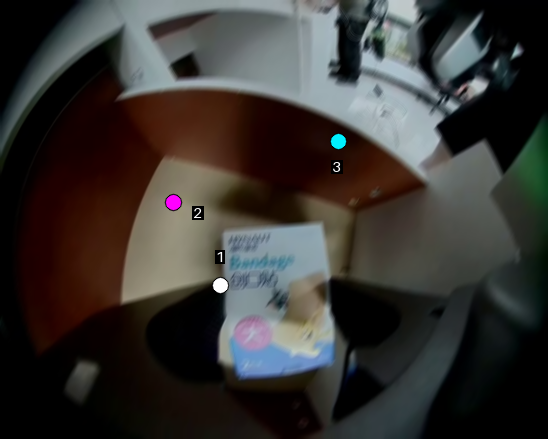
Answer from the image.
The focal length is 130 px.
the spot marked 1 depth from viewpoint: 59 millimeters
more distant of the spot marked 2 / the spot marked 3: The spot marked 2
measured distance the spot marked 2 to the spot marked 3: 171 millimeters
